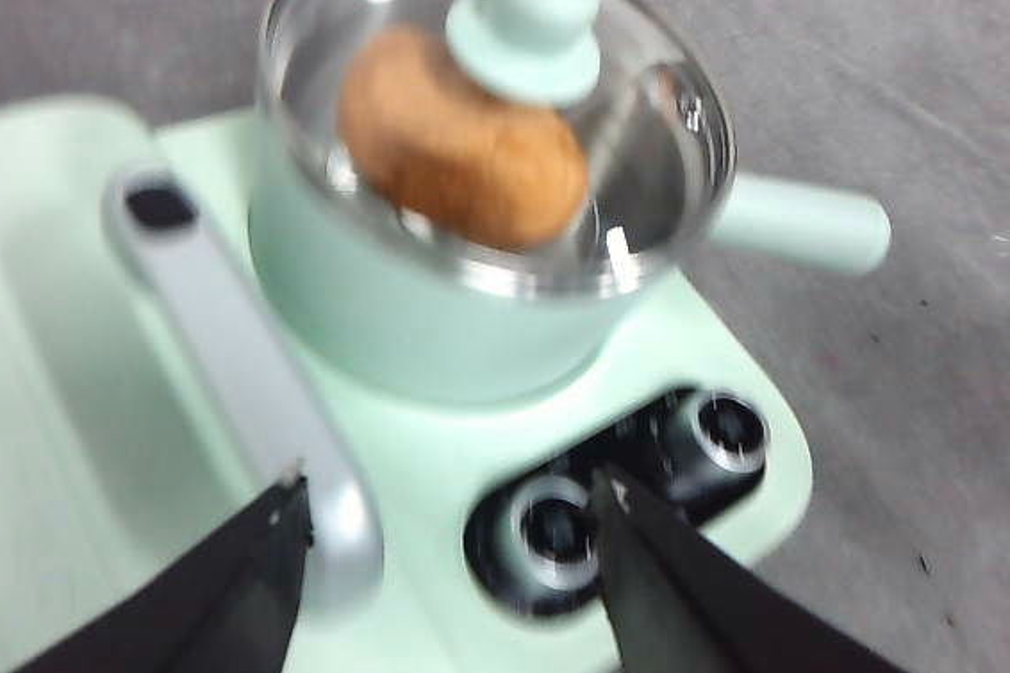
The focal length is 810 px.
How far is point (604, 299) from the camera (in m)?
0.241
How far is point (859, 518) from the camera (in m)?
0.383
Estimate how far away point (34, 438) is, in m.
0.224
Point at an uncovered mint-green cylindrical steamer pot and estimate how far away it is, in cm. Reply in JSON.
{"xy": [436, 316], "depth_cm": 24.1}
